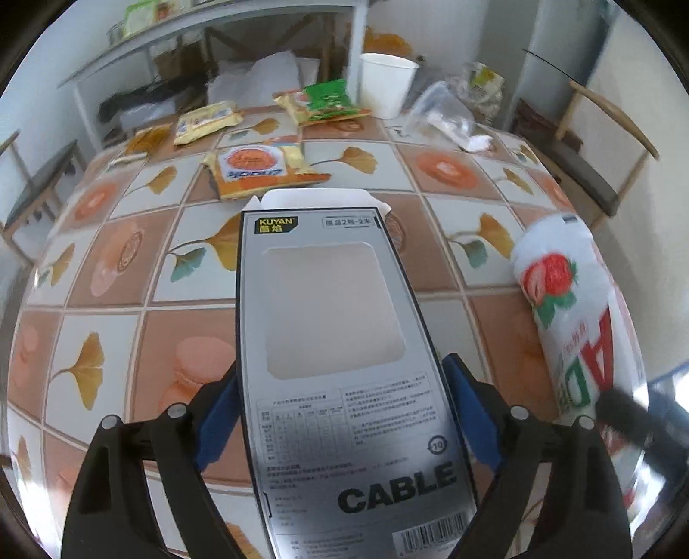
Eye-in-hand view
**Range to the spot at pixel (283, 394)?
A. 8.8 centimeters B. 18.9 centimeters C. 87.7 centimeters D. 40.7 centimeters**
A.

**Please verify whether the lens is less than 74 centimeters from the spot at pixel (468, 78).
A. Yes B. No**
B.

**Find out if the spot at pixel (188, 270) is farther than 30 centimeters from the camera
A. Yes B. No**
B.

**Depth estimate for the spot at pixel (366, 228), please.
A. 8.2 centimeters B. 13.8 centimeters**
B.

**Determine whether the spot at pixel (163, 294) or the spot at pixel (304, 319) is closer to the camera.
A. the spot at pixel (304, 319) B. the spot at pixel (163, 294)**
A.

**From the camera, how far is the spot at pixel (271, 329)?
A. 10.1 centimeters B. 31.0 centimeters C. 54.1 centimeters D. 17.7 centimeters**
A.

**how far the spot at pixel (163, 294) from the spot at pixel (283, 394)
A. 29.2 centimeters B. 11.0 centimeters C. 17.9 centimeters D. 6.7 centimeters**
B.

